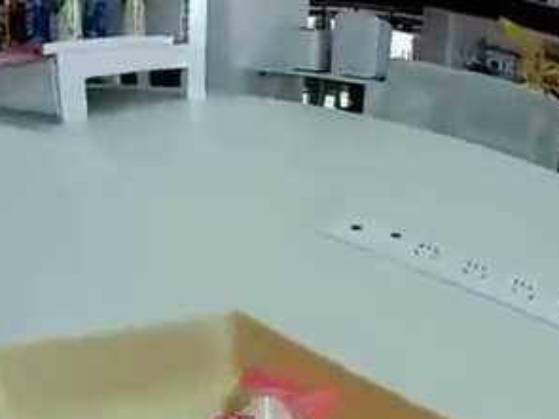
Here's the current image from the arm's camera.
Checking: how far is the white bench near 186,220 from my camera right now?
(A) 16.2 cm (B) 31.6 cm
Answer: (B) 31.6 cm
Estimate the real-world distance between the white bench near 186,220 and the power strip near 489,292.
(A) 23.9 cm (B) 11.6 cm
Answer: (A) 23.9 cm
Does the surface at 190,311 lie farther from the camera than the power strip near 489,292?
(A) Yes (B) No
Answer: (B) No
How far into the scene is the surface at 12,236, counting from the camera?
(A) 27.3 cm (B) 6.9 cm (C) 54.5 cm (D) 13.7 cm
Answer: (A) 27.3 cm
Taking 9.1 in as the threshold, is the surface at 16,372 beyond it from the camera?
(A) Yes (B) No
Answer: (B) No
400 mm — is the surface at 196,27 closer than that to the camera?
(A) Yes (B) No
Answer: (B) No
